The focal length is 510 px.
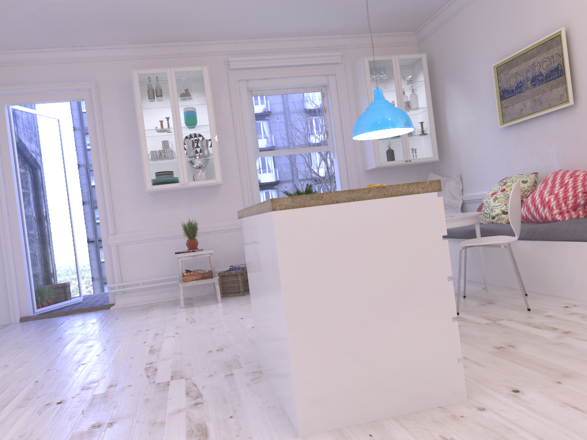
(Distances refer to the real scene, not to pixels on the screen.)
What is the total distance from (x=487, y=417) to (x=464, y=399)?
0.16m

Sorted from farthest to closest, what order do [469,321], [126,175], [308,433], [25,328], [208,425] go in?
1. [126,175]
2. [25,328]
3. [469,321]
4. [208,425]
5. [308,433]

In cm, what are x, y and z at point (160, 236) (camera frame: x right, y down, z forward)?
(-152, 19, 581)

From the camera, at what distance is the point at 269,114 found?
6277 mm

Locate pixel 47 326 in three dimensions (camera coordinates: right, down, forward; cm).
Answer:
(-239, 104, 495)

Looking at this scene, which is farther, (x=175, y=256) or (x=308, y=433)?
(x=175, y=256)

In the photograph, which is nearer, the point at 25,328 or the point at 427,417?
the point at 427,417

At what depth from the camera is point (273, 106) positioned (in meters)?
6.28

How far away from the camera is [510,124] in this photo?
4.86 metres

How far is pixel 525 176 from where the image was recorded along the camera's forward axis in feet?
14.9

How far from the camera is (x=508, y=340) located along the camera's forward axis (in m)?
2.63

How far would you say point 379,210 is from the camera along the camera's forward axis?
6.11ft

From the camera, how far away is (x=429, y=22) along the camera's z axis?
613 centimetres

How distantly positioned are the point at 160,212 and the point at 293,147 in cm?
180

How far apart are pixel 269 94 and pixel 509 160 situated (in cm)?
289

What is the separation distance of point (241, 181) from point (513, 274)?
10.6 feet

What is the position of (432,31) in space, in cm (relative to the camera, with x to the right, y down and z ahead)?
(168, -229, 616)

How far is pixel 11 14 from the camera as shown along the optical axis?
4.65 m

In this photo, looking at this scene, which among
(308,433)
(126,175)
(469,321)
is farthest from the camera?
(126,175)

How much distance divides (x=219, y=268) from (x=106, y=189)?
1.56m

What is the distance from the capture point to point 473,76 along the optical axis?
17.9 ft

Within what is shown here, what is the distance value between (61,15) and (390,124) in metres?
3.26
